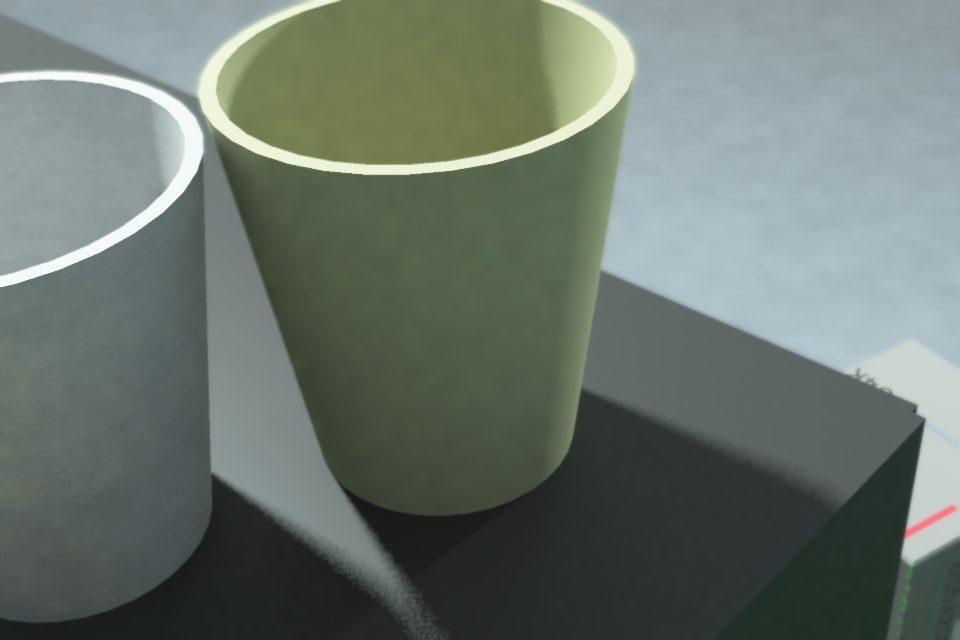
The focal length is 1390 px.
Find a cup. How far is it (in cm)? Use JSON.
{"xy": [428, 258], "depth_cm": 23.2}
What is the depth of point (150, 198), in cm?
26.6
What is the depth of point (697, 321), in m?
0.328
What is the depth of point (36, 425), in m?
0.226
